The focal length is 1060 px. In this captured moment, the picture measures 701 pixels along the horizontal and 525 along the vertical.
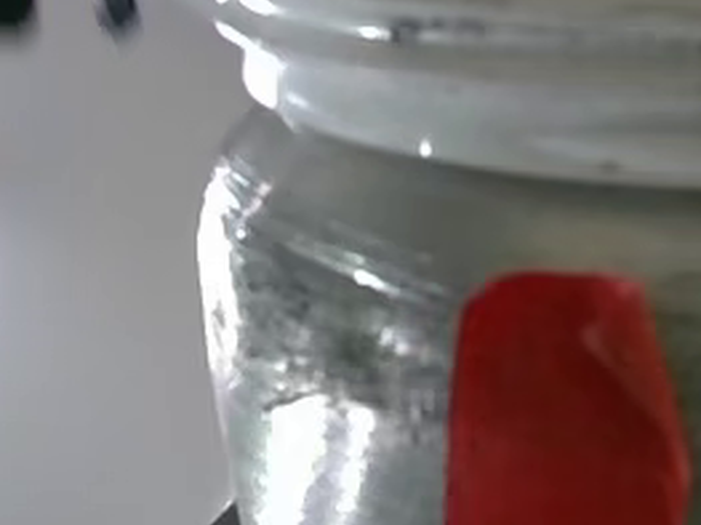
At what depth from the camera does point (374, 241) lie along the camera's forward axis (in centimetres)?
5.6

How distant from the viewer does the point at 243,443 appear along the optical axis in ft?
0.202

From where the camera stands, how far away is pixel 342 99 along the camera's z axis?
6.1 cm

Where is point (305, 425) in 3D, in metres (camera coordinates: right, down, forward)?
(-0.002, 0.009, 0.058)

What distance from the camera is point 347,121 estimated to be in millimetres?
61

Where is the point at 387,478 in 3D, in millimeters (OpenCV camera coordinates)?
(2, 11, 55)

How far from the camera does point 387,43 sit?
58 mm

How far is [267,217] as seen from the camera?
0.061 m

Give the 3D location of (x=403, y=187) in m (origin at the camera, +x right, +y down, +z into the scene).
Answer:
(0.003, -0.004, 0.057)

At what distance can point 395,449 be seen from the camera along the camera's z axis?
0.054m

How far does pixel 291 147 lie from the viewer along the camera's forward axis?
0.205ft

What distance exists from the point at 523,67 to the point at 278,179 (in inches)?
0.61

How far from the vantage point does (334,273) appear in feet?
0.188
